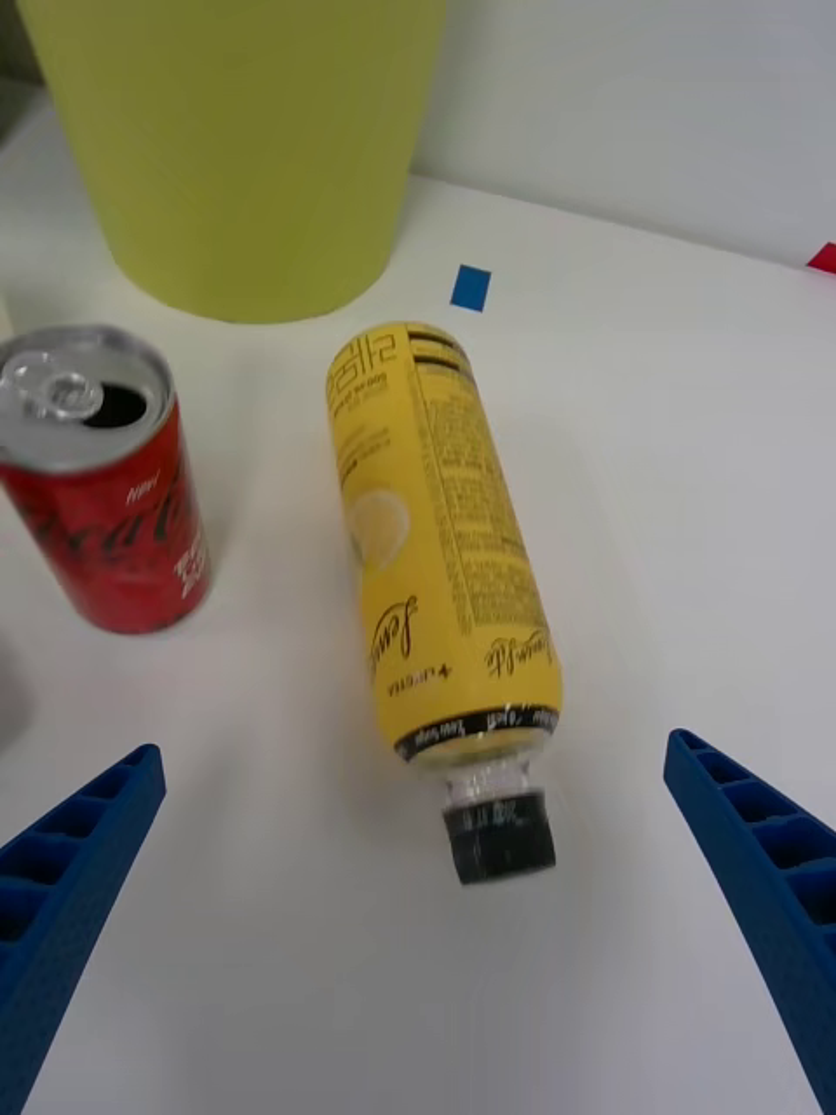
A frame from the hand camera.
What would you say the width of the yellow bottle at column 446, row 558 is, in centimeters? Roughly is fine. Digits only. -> 6
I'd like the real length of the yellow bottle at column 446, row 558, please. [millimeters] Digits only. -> 200
